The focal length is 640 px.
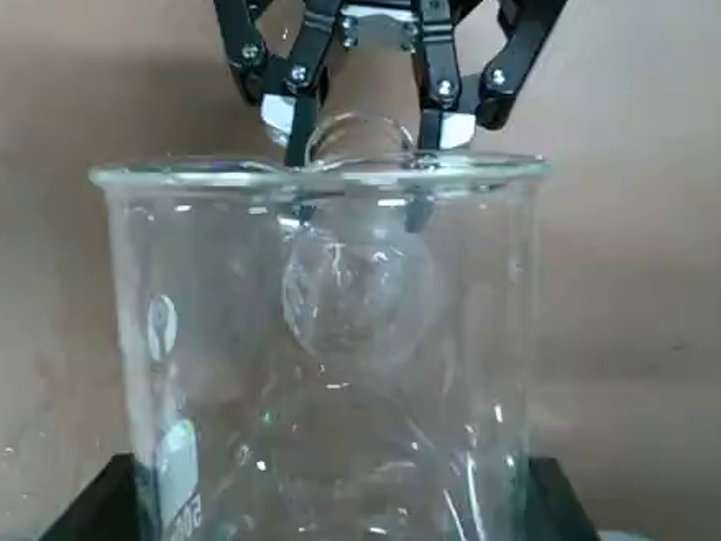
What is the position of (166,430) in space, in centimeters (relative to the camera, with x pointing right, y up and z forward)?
(-5.9, -4.9, 19.6)

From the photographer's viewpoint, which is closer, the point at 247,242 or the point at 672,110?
the point at 247,242

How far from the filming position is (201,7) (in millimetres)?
404

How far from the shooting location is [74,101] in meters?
0.384

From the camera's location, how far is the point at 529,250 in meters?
0.338

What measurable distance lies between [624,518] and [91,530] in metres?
0.302

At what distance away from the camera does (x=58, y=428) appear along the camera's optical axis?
335 millimetres

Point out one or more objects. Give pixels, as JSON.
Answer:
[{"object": "beaker", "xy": [340, 383]}]

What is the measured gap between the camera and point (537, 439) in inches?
13.49

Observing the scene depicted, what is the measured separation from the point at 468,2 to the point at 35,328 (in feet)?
0.907

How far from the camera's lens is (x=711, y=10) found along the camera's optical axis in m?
0.421

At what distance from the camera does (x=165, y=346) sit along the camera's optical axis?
206 millimetres

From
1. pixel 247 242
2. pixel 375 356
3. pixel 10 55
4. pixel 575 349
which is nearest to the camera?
pixel 247 242

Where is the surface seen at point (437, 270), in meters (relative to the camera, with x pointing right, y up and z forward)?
(0.031, 0.000, 0.256)

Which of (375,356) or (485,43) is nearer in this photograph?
(375,356)

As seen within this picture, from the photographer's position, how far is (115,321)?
1.146ft

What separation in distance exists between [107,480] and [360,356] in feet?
0.402

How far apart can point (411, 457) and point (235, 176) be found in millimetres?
122
